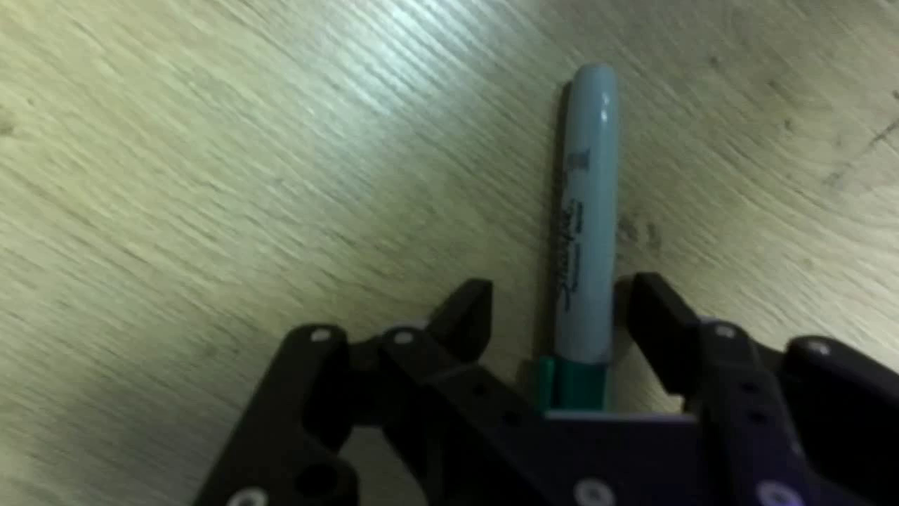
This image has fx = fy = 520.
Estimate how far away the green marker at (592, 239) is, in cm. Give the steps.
Real span: about 1.9 cm
Opposite edges: (555, 236), (615, 241)
Apparent span = sqrt((615 - 555)^2 + (241 - 236)^2) = 60 px
Distance from the camera = focal length * real span / apparent span = 520 * 1.9 / 60 = 16.5 cm
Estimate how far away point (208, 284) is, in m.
0.154
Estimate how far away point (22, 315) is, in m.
0.147
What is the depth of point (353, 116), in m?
0.156
